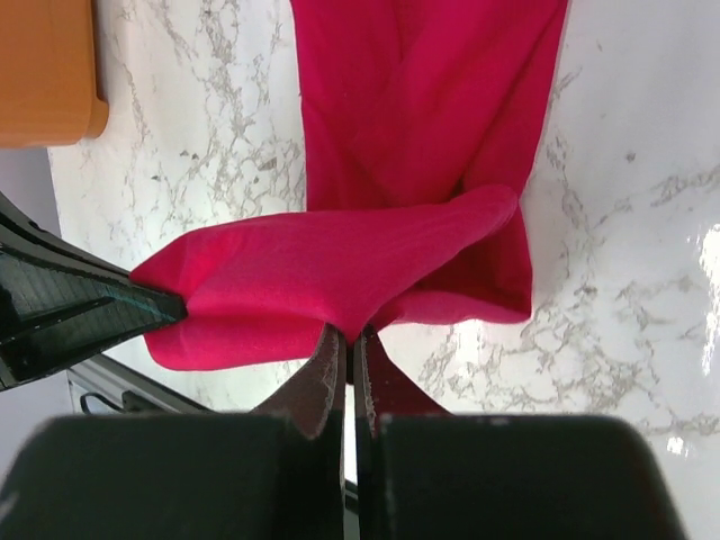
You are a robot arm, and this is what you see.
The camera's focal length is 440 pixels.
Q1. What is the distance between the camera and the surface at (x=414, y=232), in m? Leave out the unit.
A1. 0.182

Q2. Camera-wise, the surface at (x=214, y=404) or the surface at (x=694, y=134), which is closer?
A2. surface at (x=694, y=134)

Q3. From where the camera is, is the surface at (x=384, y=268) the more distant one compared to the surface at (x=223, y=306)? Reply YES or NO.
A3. NO

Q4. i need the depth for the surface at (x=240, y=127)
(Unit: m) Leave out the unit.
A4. 0.415

